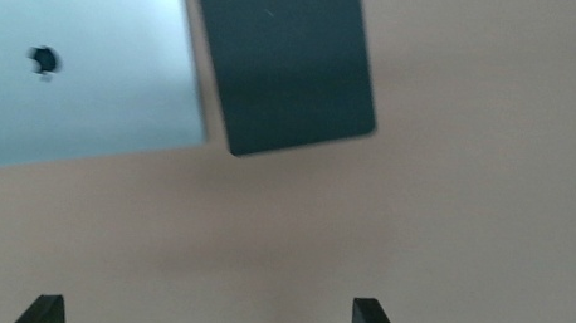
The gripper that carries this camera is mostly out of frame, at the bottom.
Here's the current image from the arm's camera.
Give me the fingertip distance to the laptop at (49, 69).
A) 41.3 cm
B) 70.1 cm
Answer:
A
